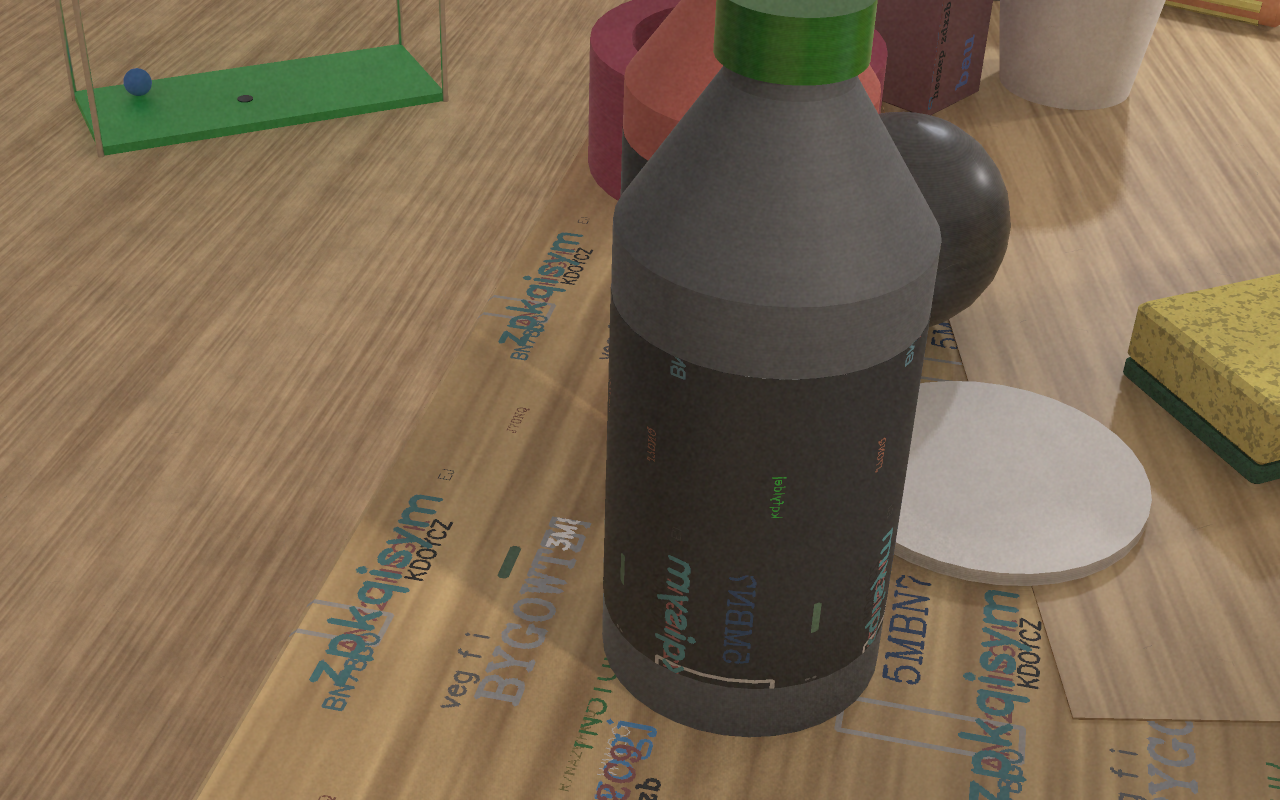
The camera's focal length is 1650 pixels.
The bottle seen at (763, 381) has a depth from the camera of 317 mm.
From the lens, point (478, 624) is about 399 mm away.
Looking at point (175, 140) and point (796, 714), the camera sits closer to point (796, 714).
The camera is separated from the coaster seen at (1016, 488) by 444 mm.
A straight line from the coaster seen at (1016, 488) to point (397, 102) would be 2090 mm long.
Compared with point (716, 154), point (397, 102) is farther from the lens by 2118 mm.
